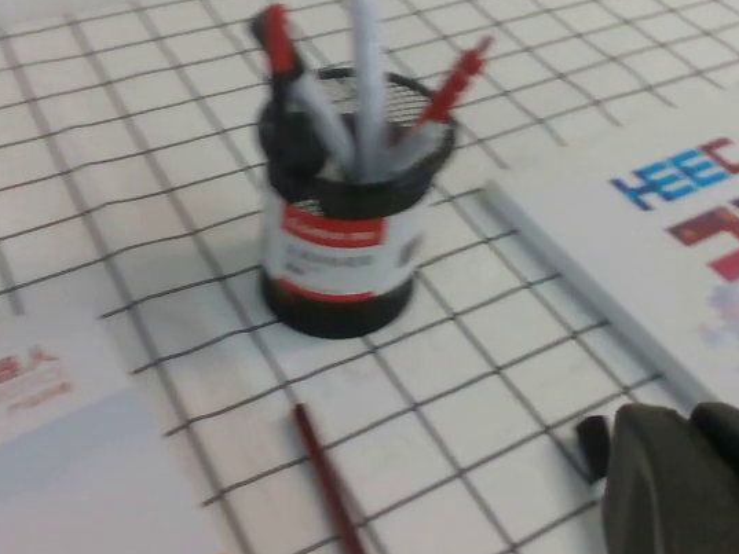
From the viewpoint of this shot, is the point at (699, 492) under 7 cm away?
No
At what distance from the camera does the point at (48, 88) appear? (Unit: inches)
21.6
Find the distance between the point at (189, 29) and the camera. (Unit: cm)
61.2
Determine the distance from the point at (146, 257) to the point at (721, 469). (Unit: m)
0.388
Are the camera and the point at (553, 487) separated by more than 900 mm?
No
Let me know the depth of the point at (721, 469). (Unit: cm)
9.3
